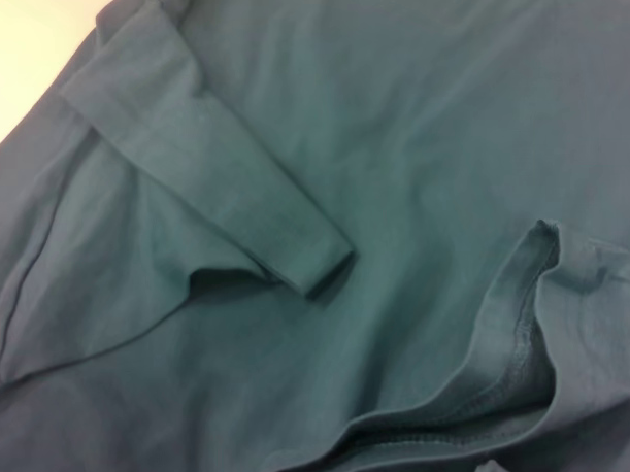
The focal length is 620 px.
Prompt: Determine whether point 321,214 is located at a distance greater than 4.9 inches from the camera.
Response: yes

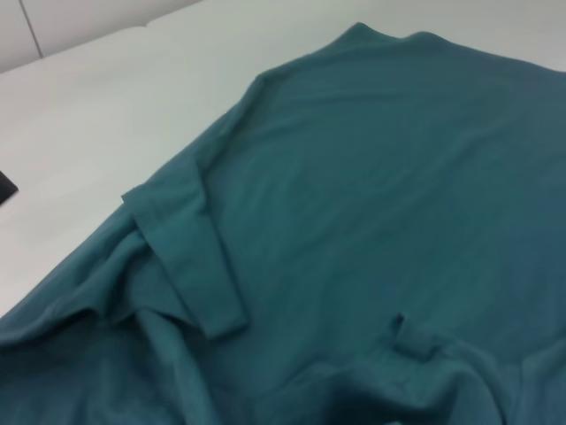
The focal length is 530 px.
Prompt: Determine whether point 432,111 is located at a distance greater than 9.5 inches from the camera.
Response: yes

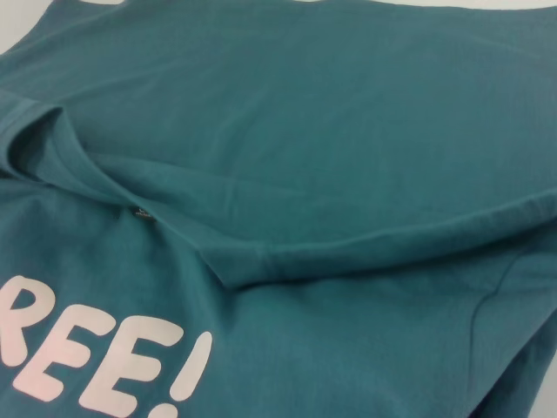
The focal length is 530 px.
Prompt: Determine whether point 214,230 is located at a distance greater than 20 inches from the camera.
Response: no

